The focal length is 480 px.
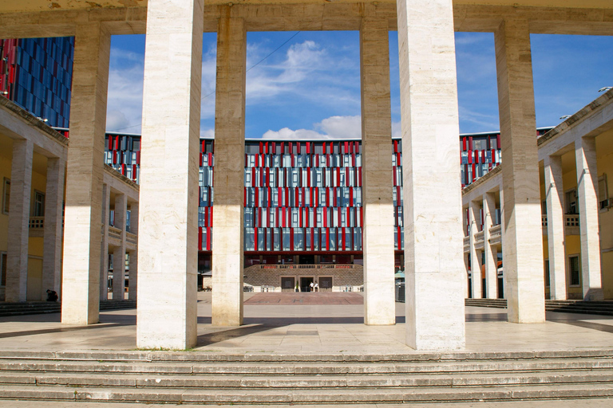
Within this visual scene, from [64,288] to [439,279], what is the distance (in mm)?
11645

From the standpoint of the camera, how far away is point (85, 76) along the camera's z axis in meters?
15.4

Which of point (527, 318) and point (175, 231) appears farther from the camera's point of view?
point (527, 318)

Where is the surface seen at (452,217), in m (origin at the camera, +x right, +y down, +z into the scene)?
(2.62, 0.25, 8.73)

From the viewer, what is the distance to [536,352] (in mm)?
8016

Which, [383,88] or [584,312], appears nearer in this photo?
[383,88]

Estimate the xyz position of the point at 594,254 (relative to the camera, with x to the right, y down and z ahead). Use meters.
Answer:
(13.89, 2.45, 23.39)

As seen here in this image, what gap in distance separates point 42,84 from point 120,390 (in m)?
67.8

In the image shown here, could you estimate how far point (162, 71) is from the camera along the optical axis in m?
9.43

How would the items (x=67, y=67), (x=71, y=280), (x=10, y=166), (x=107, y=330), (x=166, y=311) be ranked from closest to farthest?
(x=166, y=311)
(x=107, y=330)
(x=71, y=280)
(x=10, y=166)
(x=67, y=67)

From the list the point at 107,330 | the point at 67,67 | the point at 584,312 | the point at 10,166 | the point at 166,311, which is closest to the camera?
the point at 166,311

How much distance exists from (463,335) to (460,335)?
6 centimetres

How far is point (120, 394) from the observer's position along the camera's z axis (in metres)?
6.92

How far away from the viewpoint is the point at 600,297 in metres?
22.6

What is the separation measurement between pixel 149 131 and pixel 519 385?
770 cm

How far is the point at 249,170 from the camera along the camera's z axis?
79.8 meters

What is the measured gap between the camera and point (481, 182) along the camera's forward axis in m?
38.5

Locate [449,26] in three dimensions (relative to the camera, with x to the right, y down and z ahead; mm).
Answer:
(2716, -3367, 9188)

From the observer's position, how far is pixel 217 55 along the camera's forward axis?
50.1ft

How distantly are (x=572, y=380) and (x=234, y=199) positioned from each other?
989cm

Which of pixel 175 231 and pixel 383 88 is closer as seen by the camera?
pixel 175 231

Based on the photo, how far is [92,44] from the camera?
15656 millimetres

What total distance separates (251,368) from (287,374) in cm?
58
